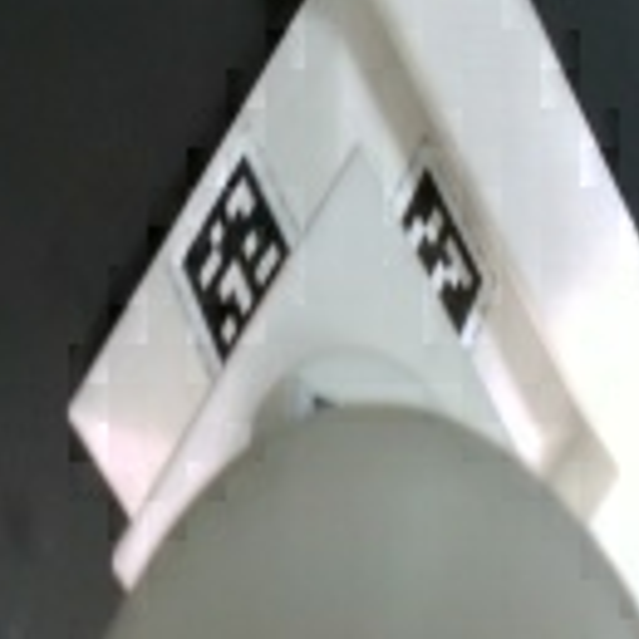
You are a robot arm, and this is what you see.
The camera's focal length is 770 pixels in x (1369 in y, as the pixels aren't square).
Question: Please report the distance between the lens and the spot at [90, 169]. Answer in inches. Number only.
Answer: 7.2

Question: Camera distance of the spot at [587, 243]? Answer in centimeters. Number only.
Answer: 16.0

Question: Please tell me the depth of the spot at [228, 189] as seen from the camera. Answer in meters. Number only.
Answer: 0.173

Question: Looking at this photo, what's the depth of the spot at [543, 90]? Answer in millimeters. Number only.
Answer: 156

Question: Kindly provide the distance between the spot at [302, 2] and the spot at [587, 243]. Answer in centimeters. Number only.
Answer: 7.1

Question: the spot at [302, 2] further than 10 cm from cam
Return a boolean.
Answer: True

